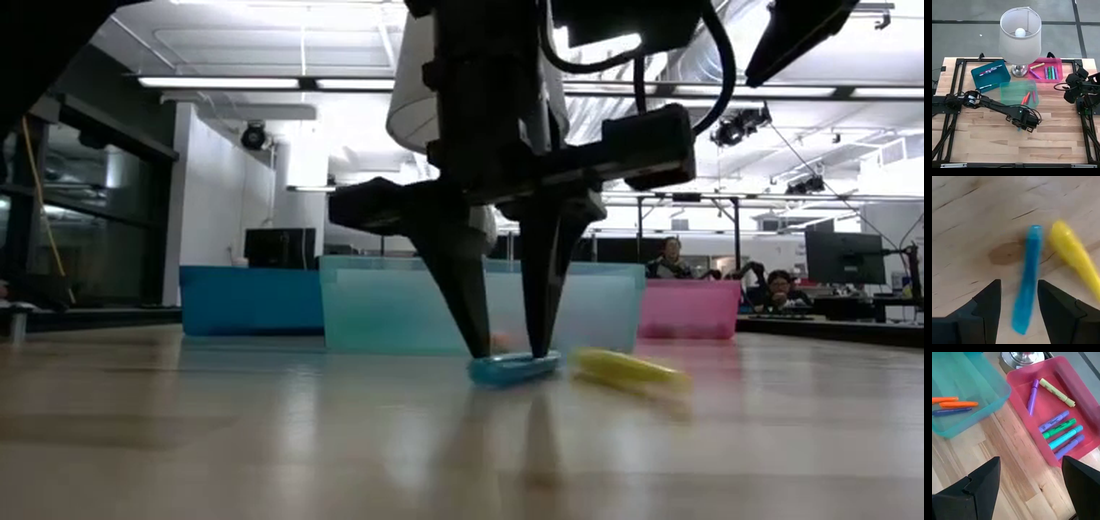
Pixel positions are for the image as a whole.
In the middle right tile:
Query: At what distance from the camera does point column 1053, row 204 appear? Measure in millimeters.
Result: Somewhere near 101 mm.
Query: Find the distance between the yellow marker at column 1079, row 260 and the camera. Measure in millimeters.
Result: Depth: 116 mm.
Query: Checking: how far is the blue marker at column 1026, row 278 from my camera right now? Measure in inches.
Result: Maybe 4.6 in.
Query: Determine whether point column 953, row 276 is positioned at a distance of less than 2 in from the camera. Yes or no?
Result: No.
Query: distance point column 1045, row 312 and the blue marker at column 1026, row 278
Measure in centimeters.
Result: The distance is about 3.2 cm.
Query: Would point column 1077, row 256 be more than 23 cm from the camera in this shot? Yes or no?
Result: No.
